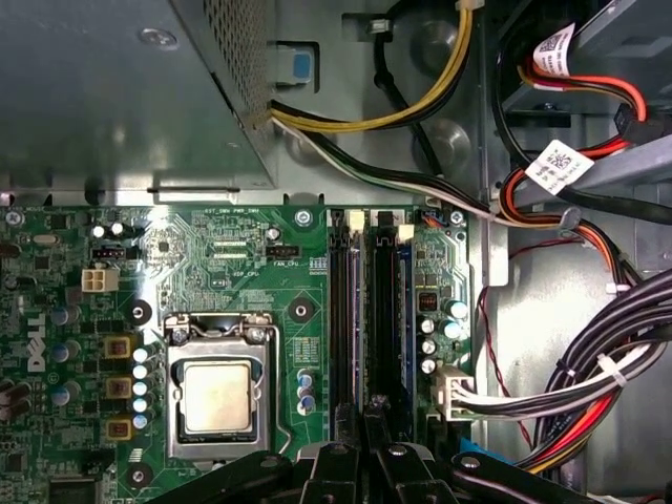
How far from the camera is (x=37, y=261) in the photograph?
18.9 cm

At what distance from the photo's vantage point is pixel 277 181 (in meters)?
0.205

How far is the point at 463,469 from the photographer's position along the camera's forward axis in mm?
98

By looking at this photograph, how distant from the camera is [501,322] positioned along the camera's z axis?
21.2 cm

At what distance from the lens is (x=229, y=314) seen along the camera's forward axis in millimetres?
190

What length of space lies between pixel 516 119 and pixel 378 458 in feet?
0.575

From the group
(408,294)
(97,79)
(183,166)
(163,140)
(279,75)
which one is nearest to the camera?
(97,79)

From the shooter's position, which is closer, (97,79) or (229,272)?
(97,79)

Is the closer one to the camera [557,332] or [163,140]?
[163,140]

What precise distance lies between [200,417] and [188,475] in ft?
0.099

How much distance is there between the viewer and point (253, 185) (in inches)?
7.56

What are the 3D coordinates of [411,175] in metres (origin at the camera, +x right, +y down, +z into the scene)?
(0.036, -0.039, 0.197)

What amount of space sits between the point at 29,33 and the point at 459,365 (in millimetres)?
185

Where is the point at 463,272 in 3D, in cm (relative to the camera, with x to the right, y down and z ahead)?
(6.1, 0.7, 19.8)

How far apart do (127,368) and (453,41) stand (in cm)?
22.5

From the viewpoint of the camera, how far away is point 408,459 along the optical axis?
10.8 cm

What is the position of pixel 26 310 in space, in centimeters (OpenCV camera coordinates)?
(-14.2, 2.4, 18.9)

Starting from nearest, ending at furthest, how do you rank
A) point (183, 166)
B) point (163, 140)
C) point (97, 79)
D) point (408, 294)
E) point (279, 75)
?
point (97, 79) → point (163, 140) → point (183, 166) → point (408, 294) → point (279, 75)

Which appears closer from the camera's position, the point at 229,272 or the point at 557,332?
the point at 229,272

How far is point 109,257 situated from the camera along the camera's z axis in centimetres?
19.1

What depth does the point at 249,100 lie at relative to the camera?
12.3cm

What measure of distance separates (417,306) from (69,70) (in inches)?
6.03

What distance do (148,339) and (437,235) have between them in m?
0.143
